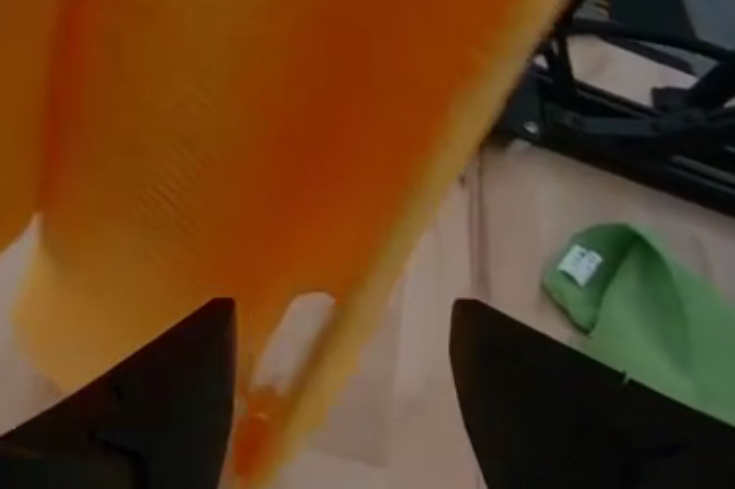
Which edge of the photo, left or right, is the small white tag at pixel 579,265 farther from?
left
If the camera pans right, does the small white tag at pixel 579,265 leave the frame later or earlier than whatever is at the centre right now?
later
